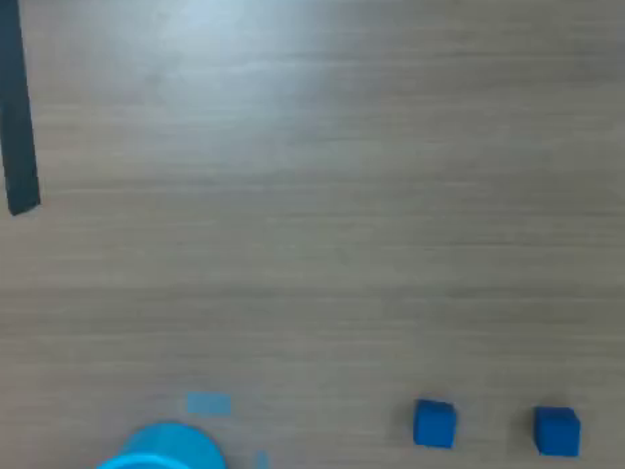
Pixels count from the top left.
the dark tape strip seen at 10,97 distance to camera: 0.560 meters
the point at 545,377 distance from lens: 0.579 meters
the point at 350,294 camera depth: 0.575 meters
